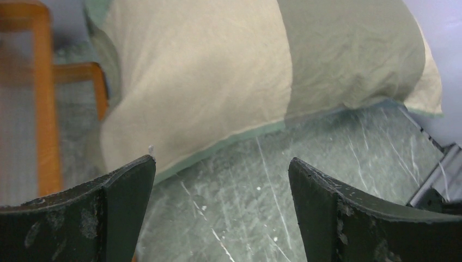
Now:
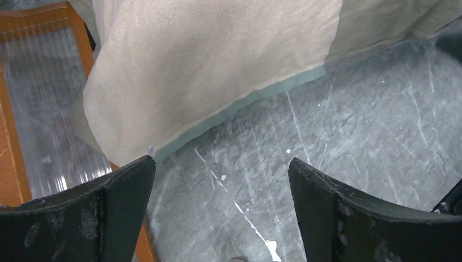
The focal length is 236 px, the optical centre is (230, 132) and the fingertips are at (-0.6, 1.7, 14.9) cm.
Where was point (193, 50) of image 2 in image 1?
[194, 101]
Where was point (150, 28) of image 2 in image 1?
[166, 84]
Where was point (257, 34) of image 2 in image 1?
[237, 93]
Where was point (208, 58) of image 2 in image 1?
[203, 107]
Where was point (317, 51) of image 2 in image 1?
[278, 109]
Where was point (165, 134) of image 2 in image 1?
[164, 161]
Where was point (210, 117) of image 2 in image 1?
[199, 152]
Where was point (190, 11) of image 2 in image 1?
[195, 75]
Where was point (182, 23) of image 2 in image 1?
[188, 82]
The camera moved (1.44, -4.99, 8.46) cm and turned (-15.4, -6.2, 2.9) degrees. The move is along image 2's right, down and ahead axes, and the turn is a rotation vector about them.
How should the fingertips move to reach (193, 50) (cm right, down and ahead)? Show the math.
Match in image 1: (194, 101)
Lens distortion: small
Corrected for the turn = (194, 101) rotated by (15.4, 6.2, -2.9) degrees = (215, 35)
Disparity in x = 215 - 193 = 22 px
Pixels from centre = 215 - 230 = -15 px
Depth = (focal length * move right - pixels from centre * move ahead) / disparity = (236 * 1.44 - (-15) * 8.46) / 22 = (339.84 - (-126.9)) / 22 = 466.74 / 22 = 21.2 cm
Right of the camera = (x - centre x) * depth / focal length = (193 - 230) * 21.2 / 236 = -3.3 cm
Down from the camera = (y - centre y) * depth / focal length = (50 - 132) * 21.2 / 236 = -7.4 cm
Offset = (right, down, depth) - fingertips = (-3.3, -7.4, 21.2) - (-0.6, 1.7, 14.9) = (-2.7, -9.1, 6.3) cm
If I closed now, would that point be between the fingertips? no
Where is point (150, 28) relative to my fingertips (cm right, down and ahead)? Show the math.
Match in image 1: (166, 84)
Lens distortion: small
Corrected for the turn = (166, 84) rotated by (15.4, 6.2, -2.9) degrees = (184, 18)
Disparity in x = 184 - 150 = 34 px
Pixels from centre = 184 - 230 = -46 px
Depth = (focal length * move right - pixels from centre * move ahead) / disparity = (236 * 1.44 - (-46) * 8.46) / 34 = (339.84 - (-389.16)) / 34 = 729 / 34 = 21.4 cm
Right of the camera = (x - centre x) * depth / focal length = (150 - 230) * 21.4 / 236 = -7.3 cm
Down from the camera = (y - centre y) * depth / focal length = (28 - 132) * 21.4 / 236 = -9.4 cm
Offset = (right, down, depth) - fingertips = (-7.3, -9.4, 21.4) - (-0.6, 1.7, 14.9) = (-6.7, -11.1, 6.5) cm
If I closed now, would that point be between the fingertips? no
